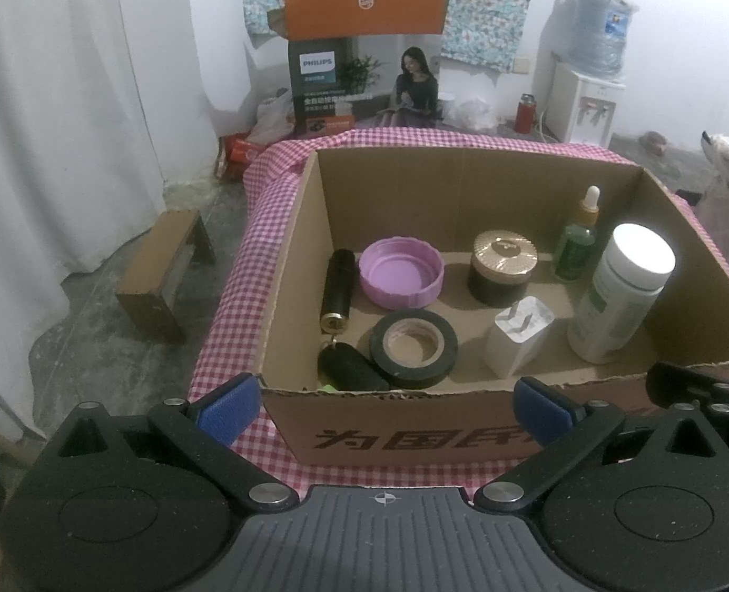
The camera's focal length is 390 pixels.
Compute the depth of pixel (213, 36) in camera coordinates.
Roughly 105.9 cm
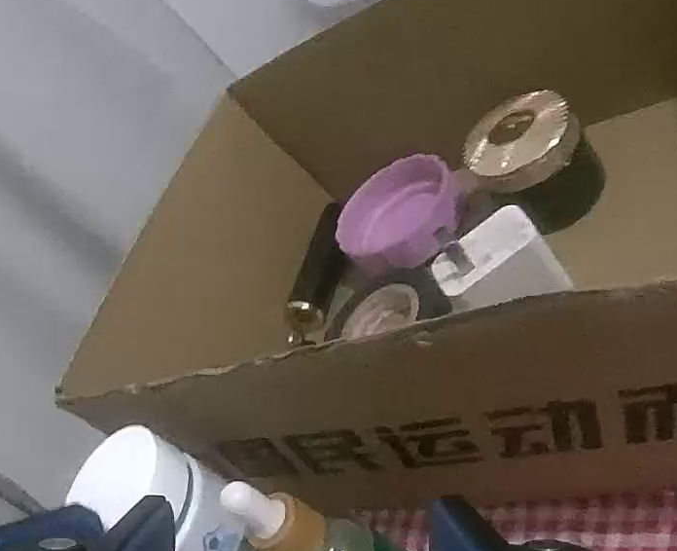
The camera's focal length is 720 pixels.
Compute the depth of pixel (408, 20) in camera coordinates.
Roughly 33.8 cm
